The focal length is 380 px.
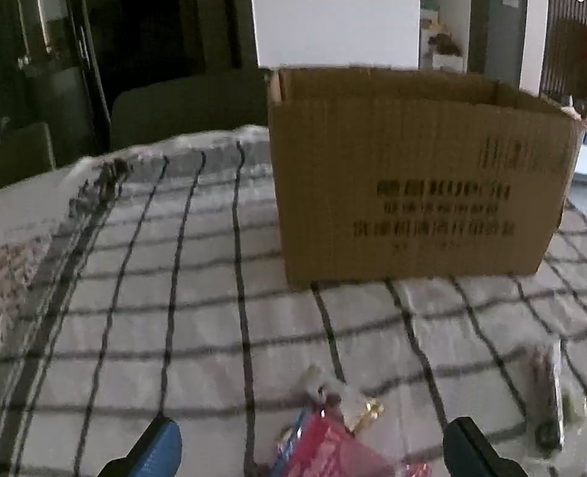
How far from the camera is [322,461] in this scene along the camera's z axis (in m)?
0.16

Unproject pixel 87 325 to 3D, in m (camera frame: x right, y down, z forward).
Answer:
(-0.184, 0.068, 0.292)

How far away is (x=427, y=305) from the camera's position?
0.909 feet

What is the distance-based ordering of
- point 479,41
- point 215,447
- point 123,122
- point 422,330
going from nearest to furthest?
point 215,447 < point 422,330 < point 123,122 < point 479,41

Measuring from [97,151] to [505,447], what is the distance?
1837mm

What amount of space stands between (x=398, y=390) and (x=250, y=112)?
2.062 feet

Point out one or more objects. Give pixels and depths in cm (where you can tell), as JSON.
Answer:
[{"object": "checked tablecloth", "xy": [193, 302], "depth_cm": 30.3}, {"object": "open brown cardboard box", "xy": [420, 179], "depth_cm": 24.6}, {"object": "red snack packet", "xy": [347, 473], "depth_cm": 15.5}, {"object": "dark bar", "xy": [546, 400], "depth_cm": 18.1}, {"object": "small clear-wrapped candy", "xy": [341, 400]}]

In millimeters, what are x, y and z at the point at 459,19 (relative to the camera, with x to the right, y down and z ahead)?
(1514, -2219, 2946)

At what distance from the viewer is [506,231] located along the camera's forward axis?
0.883 ft

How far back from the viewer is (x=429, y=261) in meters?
0.29

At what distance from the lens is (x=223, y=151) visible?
596mm

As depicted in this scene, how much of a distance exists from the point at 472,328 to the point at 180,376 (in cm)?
21.7

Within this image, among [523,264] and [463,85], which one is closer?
[523,264]

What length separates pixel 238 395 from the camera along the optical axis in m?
0.23

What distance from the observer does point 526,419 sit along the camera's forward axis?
186 millimetres

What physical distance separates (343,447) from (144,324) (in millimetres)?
193

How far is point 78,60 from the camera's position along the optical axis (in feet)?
4.35

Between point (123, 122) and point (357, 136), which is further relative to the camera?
point (123, 122)
